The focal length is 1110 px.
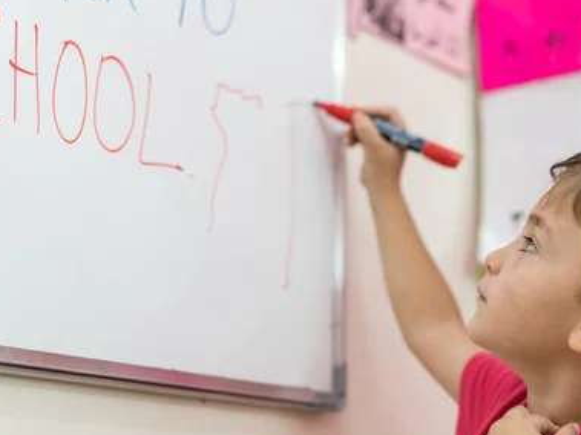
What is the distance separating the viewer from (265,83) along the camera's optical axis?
1133mm

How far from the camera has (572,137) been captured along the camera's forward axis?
4.30 feet

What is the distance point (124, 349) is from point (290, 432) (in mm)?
244

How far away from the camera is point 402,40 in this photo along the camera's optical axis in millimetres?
1358

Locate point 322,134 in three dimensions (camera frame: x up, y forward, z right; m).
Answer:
(0.09, 1.20, 0.03)

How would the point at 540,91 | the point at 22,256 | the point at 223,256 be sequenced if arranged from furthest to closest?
the point at 540,91 → the point at 223,256 → the point at 22,256

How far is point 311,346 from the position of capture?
1146 mm

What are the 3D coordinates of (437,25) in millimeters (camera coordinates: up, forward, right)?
(245, 1405, 187)

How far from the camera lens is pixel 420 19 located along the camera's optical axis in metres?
1.38

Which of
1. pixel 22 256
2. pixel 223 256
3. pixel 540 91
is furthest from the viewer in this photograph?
pixel 540 91

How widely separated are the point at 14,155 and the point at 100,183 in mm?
86

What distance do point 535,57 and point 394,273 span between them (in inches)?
14.8

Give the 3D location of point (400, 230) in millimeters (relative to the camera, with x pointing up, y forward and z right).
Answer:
(-14, 1173, 117)

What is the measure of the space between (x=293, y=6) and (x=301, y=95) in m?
0.10

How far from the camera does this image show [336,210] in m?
1.20

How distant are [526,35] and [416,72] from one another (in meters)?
0.15

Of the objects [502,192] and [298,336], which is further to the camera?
[502,192]

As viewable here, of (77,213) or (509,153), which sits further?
(509,153)

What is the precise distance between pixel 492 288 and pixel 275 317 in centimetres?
24

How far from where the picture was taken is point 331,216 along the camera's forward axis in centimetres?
120

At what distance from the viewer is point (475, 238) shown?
4.56ft

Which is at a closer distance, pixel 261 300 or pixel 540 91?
pixel 261 300

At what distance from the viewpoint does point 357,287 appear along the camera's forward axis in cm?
124
